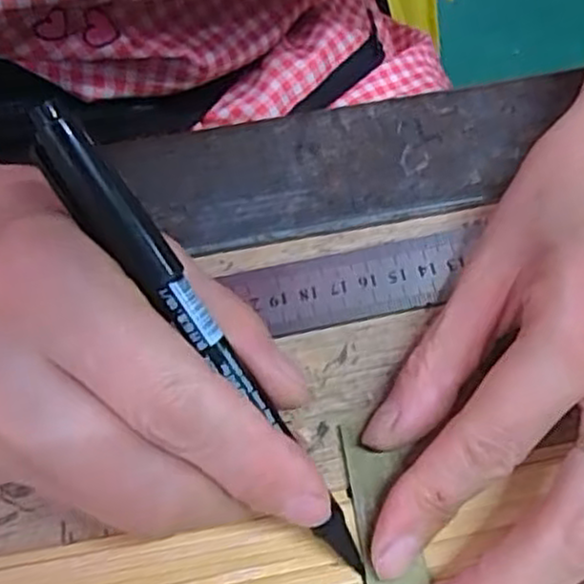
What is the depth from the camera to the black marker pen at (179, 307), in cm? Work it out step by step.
Edges: (32, 115), (356, 550)
True span across the view ≈ 12.7 cm
Span in the image = √((356 - 32)² + (550 - 115)²) = 542 px
Focal length ≈ 730 px
Distance = focal length × true span / span in the image = 730 × 12.7 / 542 = 17.1 cm
